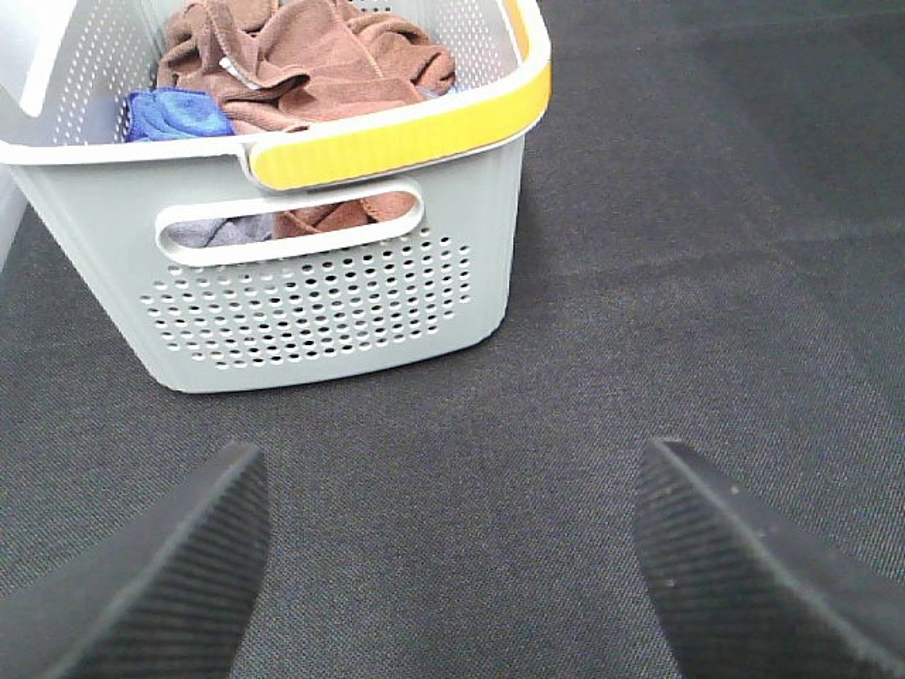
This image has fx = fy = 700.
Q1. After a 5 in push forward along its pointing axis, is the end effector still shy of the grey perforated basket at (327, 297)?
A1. yes

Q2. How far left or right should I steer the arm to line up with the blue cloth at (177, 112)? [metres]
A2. Probably 0.182 m to the left.

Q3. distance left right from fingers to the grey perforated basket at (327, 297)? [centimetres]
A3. Just about 6.1 cm to the left.

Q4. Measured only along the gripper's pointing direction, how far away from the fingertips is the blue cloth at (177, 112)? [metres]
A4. 0.402 m or so.

